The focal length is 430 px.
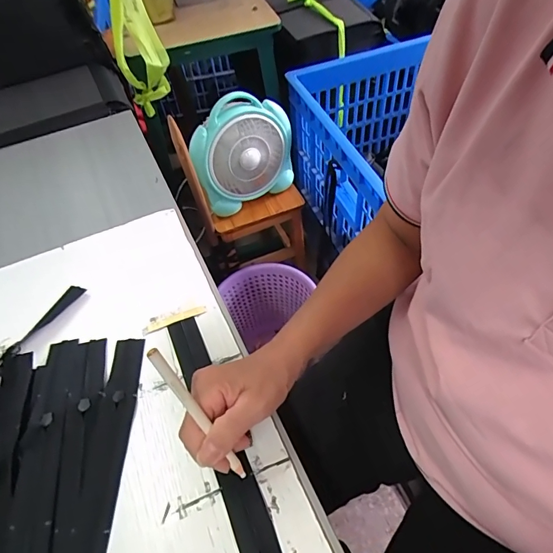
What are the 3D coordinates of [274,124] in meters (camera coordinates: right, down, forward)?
(-0.004, -0.342, 0.957)

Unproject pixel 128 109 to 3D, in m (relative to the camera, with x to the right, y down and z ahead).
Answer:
(-0.259, -0.292, 0.742)

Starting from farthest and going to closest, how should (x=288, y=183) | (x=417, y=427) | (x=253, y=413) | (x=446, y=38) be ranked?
(x=288, y=183) > (x=417, y=427) > (x=253, y=413) > (x=446, y=38)

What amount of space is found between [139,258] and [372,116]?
2.935 feet

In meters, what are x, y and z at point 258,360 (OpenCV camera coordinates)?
(-0.015, 0.073, 0.368)

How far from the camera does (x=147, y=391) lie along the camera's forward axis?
1.373 ft

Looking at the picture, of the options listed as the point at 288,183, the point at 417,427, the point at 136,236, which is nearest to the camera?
the point at 417,427

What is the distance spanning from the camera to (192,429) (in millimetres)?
329

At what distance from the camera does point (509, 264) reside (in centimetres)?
25.2

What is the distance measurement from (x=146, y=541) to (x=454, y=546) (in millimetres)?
335

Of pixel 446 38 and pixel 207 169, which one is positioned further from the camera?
pixel 207 169

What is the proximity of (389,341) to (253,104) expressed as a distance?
61.9 cm

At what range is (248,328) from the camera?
1.191 metres

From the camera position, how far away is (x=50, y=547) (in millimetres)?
332

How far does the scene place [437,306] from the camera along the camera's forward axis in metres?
0.331

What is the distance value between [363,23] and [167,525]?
121.1 centimetres

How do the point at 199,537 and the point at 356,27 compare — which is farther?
the point at 356,27

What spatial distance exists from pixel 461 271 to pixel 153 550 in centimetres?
31.5

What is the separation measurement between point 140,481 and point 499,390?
0.967 feet

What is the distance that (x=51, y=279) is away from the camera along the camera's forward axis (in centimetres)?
56.4

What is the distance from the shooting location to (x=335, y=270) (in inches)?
17.48

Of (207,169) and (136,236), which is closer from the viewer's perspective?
(136,236)

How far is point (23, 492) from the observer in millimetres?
351
